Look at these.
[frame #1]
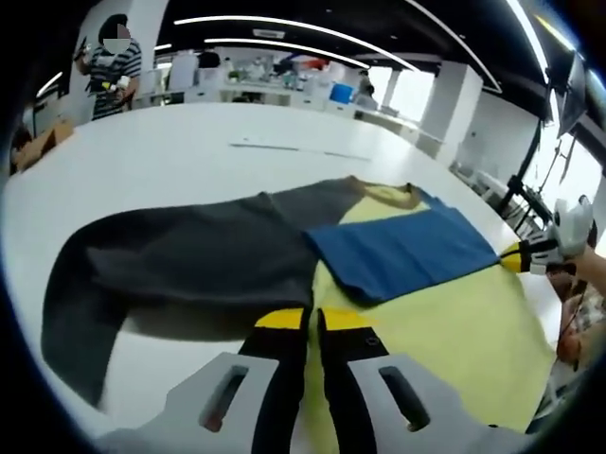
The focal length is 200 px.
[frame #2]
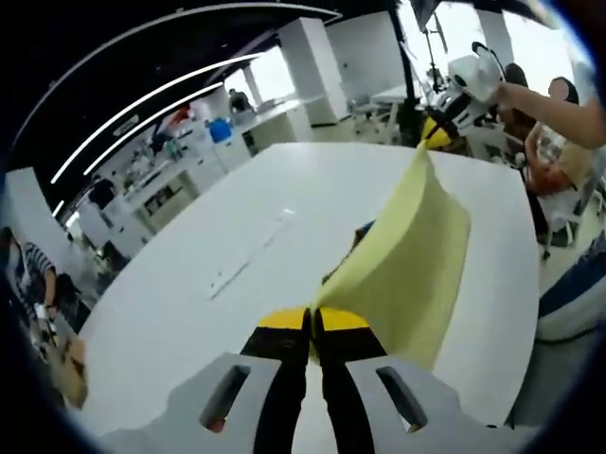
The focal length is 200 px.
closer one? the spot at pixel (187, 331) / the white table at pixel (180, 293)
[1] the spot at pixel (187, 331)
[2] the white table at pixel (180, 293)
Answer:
1
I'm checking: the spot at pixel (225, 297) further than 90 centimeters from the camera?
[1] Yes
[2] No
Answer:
2
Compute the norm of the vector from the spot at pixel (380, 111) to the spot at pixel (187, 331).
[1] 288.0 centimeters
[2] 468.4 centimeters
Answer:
1
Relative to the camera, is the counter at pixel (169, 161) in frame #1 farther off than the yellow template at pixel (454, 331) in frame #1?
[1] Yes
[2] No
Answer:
1
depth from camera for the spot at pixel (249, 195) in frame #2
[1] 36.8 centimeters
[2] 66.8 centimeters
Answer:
2
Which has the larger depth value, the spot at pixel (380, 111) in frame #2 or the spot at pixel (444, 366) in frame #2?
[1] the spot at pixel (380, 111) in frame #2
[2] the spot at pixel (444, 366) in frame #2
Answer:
1
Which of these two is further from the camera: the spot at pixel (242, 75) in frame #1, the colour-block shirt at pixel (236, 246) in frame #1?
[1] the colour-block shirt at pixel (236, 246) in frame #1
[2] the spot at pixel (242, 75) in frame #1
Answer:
2
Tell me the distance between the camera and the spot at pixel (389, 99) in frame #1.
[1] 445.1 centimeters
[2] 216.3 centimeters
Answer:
1
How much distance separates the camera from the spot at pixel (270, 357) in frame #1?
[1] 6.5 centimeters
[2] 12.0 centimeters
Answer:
1
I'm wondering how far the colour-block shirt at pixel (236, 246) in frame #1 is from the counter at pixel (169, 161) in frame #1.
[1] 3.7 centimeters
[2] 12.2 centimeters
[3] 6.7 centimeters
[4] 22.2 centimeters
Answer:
4
